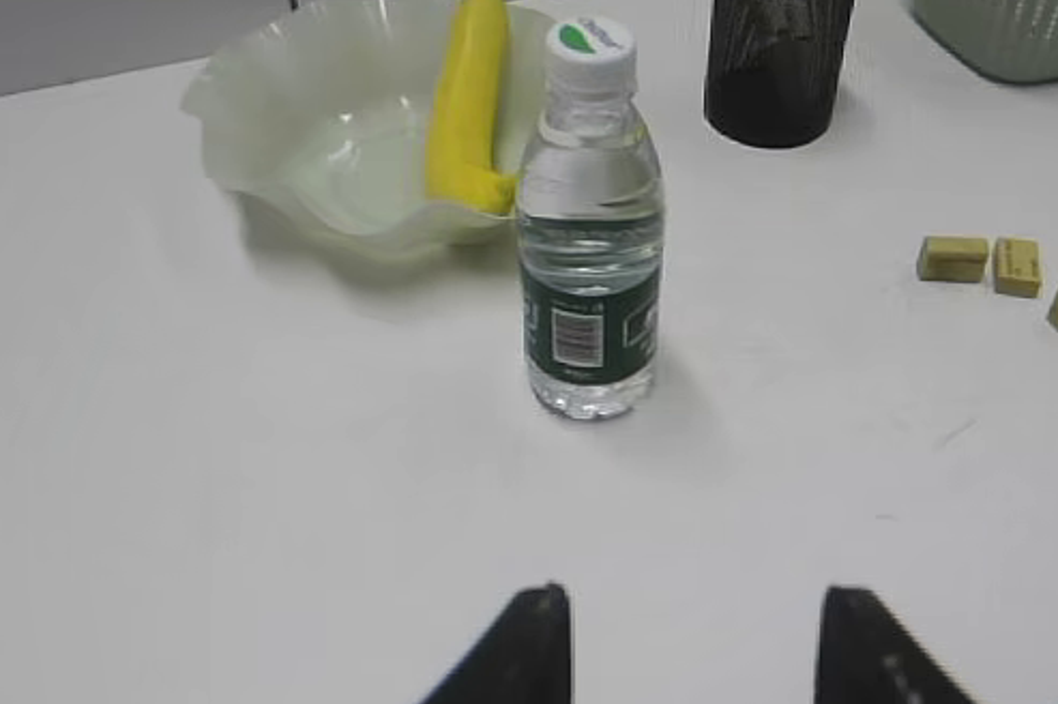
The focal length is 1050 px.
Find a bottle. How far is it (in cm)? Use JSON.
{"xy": [593, 250], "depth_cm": 39.7}
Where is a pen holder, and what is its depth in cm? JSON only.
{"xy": [782, 37], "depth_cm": 57.0}
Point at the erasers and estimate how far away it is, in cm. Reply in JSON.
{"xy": [1016, 275], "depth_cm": 53.2}
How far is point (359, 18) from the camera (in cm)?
60.6
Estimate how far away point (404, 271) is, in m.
0.531
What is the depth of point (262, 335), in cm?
49.5
